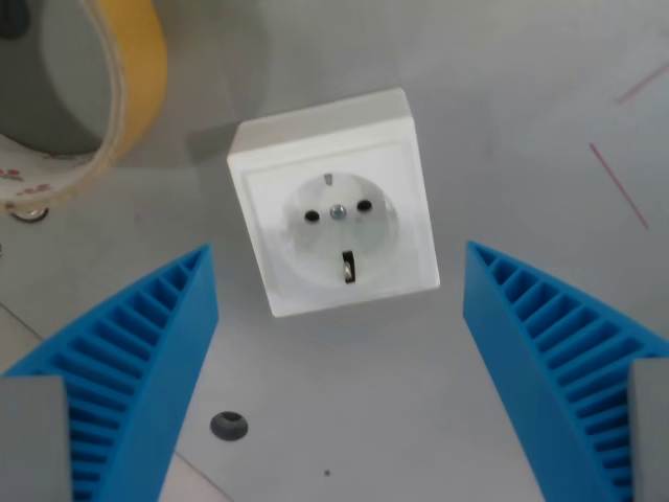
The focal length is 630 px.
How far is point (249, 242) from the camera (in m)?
0.262
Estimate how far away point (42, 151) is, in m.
0.246
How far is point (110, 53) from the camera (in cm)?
18.0
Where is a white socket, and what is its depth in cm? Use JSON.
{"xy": [328, 177], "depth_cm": 20.5}
